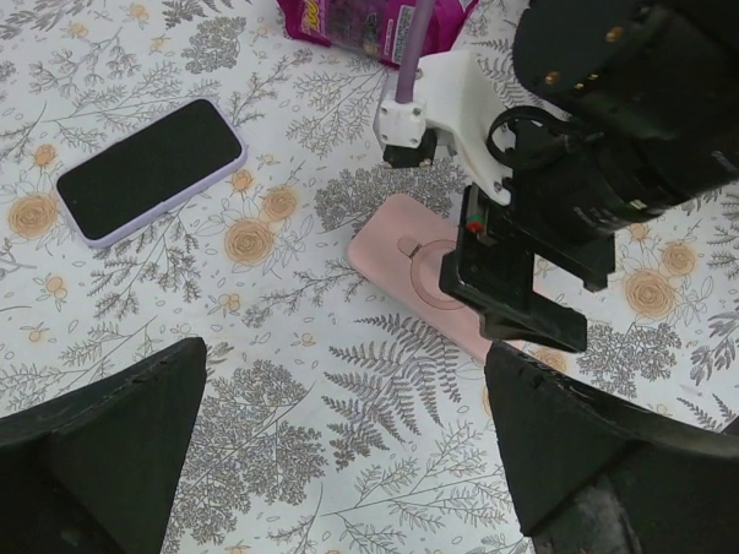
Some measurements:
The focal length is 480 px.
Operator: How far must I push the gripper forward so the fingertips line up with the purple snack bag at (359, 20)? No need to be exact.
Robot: Around 34 centimeters forward.
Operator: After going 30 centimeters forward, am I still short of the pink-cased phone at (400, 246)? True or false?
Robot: false
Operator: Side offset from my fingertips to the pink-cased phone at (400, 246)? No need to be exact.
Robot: Should be 4 centimeters right.
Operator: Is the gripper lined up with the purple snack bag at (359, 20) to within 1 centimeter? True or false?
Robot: false
